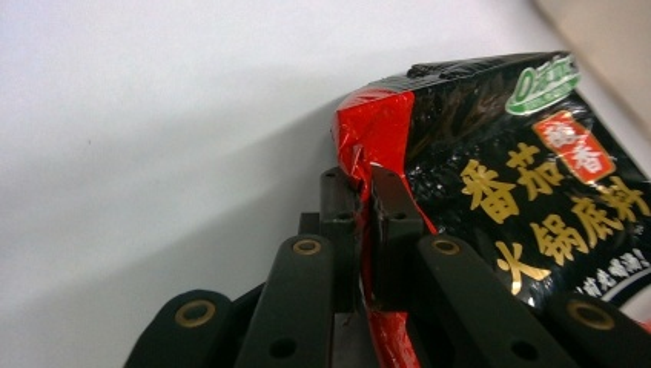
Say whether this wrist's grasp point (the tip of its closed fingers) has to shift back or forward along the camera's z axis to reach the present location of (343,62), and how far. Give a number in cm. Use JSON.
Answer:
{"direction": "forward", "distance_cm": 3.0}

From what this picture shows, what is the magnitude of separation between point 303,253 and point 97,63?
0.106 m

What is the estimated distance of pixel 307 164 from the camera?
12.3 centimetres

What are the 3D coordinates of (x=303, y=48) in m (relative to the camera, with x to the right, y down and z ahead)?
(-0.010, -0.058, 0.141)

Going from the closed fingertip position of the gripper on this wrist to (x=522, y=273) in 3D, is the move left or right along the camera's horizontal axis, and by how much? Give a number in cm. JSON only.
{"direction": "right", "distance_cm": 4.4}

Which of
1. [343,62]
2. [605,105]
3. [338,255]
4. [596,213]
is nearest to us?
[338,255]

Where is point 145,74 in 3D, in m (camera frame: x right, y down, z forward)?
(-0.065, -0.040, 0.119)

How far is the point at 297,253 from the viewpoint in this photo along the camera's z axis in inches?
2.68

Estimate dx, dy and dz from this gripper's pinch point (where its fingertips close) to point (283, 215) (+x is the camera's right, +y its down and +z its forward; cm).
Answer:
(-2.4, 0.3, 0.1)

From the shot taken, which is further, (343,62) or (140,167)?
(343,62)

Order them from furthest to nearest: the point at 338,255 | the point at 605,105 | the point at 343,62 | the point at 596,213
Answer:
the point at 605,105 > the point at 343,62 > the point at 596,213 > the point at 338,255

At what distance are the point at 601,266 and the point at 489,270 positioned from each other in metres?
0.060

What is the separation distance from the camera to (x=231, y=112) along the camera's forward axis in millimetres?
122

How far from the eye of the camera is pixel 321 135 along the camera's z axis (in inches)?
5.06

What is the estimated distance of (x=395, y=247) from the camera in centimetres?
7.4

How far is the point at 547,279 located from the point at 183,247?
10.6 centimetres

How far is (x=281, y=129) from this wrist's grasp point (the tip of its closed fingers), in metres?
0.040

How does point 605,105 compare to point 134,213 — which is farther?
point 605,105

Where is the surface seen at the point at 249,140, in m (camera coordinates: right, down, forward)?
(-0.028, -0.016, 0.120)

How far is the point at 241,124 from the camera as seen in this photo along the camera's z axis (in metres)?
0.122

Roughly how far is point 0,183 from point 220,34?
88mm

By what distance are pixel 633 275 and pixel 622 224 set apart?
0.049ft

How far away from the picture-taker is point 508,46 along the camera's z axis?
174 mm

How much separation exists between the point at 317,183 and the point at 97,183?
70mm

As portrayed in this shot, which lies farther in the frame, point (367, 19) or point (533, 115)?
point (367, 19)

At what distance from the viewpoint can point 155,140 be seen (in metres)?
0.112

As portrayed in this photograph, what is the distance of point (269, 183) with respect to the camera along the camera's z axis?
4.60 inches
